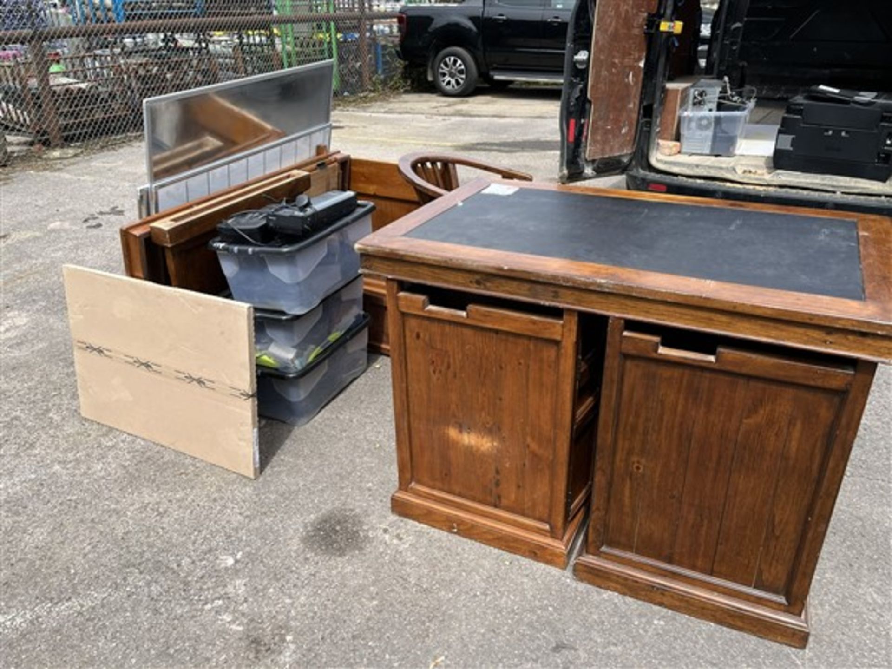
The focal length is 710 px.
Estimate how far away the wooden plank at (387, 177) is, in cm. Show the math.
Opposite edges: (350, 181), (415, 192)
True size ≈ 34.6 cm
Size in pixels = √((415 - 350)² + (192 - 181)²) = 66 px
Distance = focal length × true size / size in pixels = 710 × 34.6 / 66 = 372.2 cm
